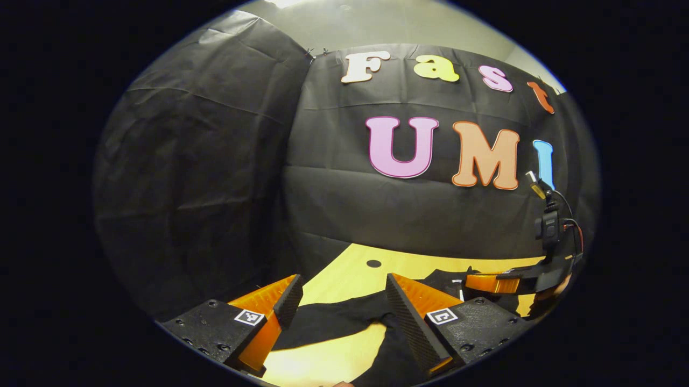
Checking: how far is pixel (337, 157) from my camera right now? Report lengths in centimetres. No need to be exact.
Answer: 77 centimetres
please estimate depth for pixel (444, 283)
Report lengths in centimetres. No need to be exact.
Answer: 37 centimetres
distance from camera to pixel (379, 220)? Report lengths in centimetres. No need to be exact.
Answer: 72 centimetres
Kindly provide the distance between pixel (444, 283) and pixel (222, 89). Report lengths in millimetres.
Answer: 1002 millimetres
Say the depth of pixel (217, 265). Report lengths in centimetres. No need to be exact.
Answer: 42 centimetres
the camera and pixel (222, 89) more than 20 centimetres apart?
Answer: yes
